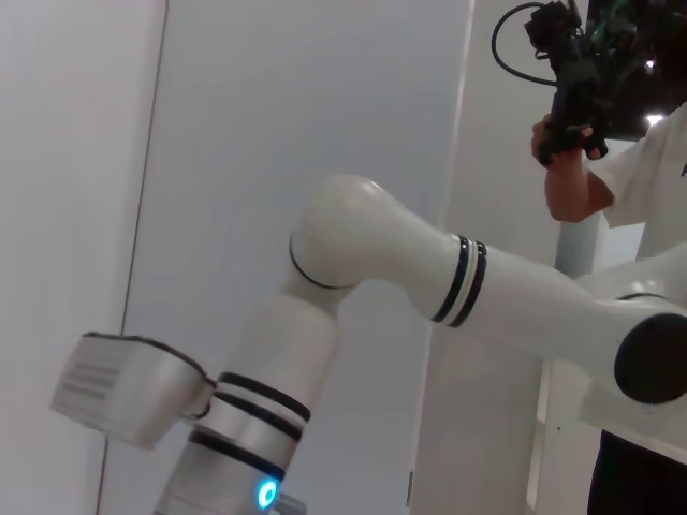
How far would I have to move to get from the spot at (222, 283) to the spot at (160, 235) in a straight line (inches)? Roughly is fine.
4
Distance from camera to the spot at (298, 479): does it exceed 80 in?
No.
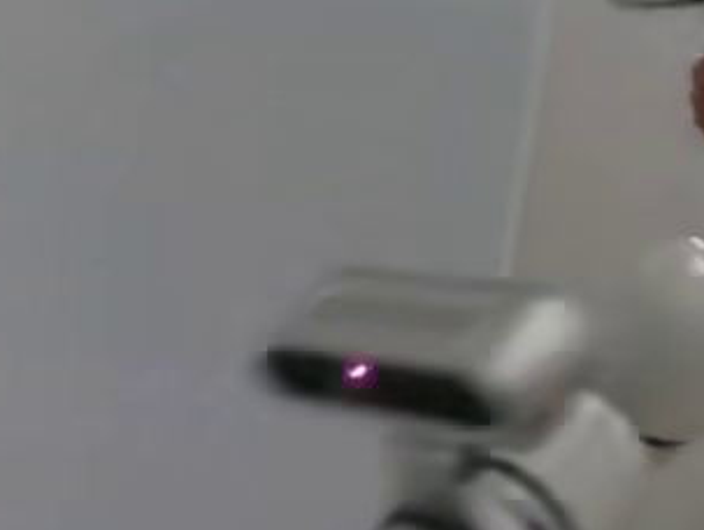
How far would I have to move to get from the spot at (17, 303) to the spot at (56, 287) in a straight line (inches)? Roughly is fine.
1
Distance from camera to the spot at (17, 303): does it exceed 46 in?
No.
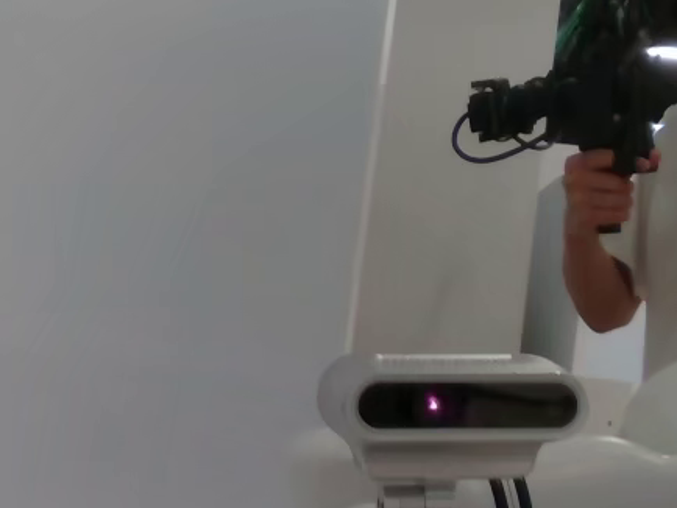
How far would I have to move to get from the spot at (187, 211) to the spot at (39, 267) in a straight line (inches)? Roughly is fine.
5
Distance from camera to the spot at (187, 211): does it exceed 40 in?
No.
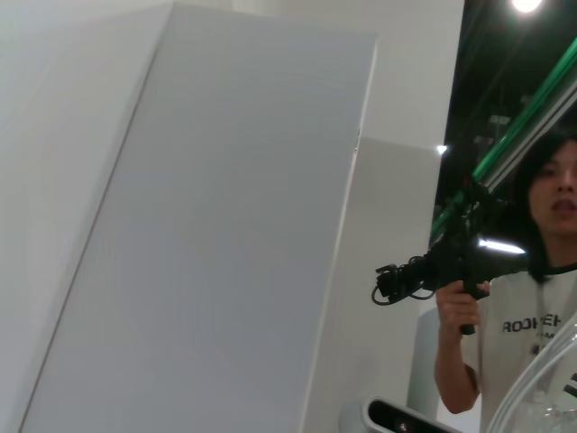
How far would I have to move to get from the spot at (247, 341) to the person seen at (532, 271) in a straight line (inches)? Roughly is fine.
24
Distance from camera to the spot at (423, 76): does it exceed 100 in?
No.
